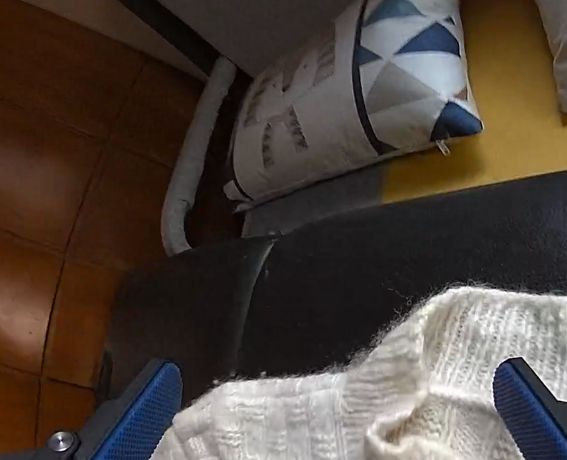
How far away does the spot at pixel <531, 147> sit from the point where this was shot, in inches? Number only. 12.6
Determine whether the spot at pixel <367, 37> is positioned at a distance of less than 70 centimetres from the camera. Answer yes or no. yes
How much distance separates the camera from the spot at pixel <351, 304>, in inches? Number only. 8.3
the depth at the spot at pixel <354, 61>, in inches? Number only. 17.8
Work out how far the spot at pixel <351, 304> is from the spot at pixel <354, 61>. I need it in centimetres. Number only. 35.6
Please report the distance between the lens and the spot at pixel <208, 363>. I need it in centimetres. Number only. 34.2
